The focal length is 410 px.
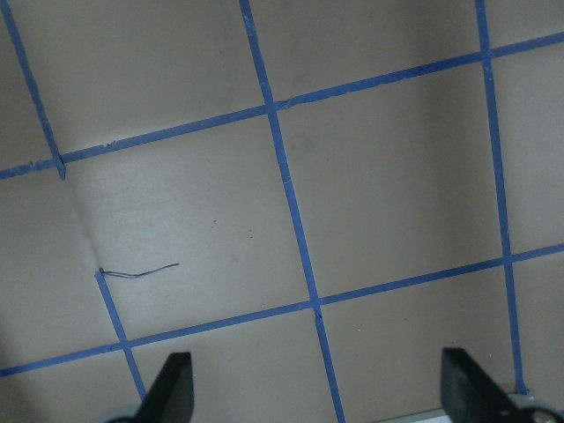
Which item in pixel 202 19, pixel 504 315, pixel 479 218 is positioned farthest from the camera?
pixel 504 315

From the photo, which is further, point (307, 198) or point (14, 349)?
point (14, 349)

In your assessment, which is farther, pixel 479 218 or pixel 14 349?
pixel 14 349

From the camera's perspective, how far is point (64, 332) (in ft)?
1.68

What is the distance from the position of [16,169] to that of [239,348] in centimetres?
33.6

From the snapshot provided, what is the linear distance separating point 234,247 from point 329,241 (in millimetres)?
112

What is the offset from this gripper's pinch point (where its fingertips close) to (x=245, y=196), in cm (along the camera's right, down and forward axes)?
(-5.6, -7.4, 31.3)

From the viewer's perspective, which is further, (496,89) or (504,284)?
(504,284)

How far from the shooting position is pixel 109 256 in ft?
1.60

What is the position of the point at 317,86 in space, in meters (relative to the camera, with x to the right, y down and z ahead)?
(0.037, -0.135, 0.445)

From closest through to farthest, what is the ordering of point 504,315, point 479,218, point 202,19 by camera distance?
point 202,19 → point 479,218 → point 504,315

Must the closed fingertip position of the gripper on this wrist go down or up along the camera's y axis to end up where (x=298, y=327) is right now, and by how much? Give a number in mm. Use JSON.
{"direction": "down", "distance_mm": 88}

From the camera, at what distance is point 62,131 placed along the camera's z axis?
0.45 m

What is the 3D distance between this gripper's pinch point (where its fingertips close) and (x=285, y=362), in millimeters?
391

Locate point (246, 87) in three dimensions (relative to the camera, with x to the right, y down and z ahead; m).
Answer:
(-0.041, -0.134, 0.444)

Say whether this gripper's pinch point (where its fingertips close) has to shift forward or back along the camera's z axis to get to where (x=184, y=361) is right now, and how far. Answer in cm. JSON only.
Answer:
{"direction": "back", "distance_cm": 2.3}

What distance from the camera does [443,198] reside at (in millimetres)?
477

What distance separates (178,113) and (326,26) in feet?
0.60

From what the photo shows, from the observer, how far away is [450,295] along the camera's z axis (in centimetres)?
50.6

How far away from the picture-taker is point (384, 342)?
20.51 inches

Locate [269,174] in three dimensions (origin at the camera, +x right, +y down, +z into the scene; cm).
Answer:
(-1.7, -4.2, 46.7)

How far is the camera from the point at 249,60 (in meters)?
0.44

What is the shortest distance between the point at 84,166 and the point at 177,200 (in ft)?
0.36

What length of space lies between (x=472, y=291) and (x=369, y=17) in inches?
13.50

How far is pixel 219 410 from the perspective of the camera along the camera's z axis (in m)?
0.54

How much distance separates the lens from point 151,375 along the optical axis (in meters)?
0.53

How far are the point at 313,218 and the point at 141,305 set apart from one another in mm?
236
